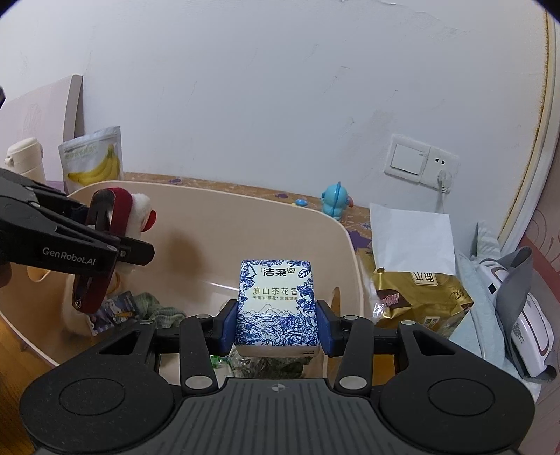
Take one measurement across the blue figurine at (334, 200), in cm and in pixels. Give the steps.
Real size ≈ 5.0 cm
Edges: (325, 191), (344, 209)
Size in the image = sqrt((344 - 325)^2 + (209 - 191)^2) = 26 px
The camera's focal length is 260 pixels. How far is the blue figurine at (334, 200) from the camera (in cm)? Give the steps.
Depth = focal length * real size / size in the image = 260 * 5.0 / 26 = 50.0 cm
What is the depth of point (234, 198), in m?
0.252
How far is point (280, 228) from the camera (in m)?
0.259
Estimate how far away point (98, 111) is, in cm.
50.7
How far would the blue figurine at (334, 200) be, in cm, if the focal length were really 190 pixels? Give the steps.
Depth = focal length * real size / size in the image = 190 * 5.0 / 26 = 36.5 cm
